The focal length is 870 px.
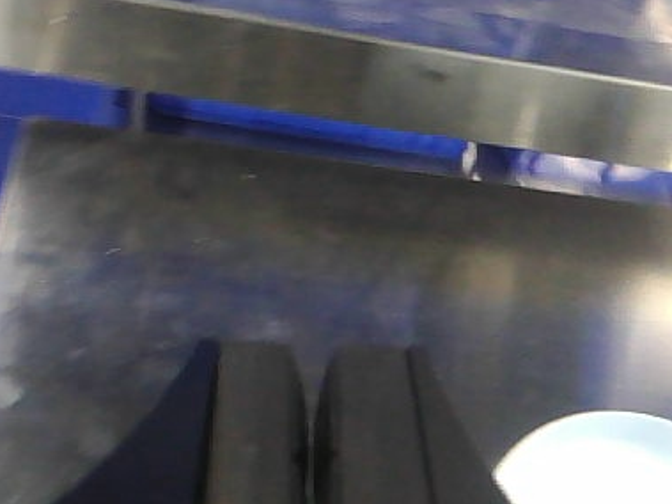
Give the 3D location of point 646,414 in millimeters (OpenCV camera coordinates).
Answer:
(154, 80, 455)

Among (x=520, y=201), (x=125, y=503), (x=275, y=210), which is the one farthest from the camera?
(x=520, y=201)

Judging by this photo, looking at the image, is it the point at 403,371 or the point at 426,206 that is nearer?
the point at 403,371

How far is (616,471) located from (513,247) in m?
0.132

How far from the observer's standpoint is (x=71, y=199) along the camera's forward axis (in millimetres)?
457

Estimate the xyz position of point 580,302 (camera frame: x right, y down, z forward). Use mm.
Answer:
(132, 27, 489)

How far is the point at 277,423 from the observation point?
0.332 feet

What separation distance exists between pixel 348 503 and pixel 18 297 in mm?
360

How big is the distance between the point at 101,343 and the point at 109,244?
58mm

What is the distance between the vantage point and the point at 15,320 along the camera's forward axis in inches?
16.03

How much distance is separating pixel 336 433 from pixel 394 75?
36.3cm

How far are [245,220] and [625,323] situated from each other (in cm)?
21.0

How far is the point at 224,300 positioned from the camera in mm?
440

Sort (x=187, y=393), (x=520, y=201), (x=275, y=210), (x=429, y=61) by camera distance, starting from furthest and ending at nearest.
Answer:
(x=520, y=201)
(x=275, y=210)
(x=429, y=61)
(x=187, y=393)

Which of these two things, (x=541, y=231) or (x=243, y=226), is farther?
(x=541, y=231)

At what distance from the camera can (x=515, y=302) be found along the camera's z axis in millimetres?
481

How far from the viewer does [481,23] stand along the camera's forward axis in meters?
0.455

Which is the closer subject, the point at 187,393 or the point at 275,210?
the point at 187,393

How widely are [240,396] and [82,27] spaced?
1.152ft

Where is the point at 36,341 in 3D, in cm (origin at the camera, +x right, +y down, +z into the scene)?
(-13.8, 4.1, 40.3)

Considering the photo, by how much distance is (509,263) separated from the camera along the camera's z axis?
496mm

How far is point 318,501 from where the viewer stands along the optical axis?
92mm

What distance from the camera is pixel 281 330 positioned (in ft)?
1.433
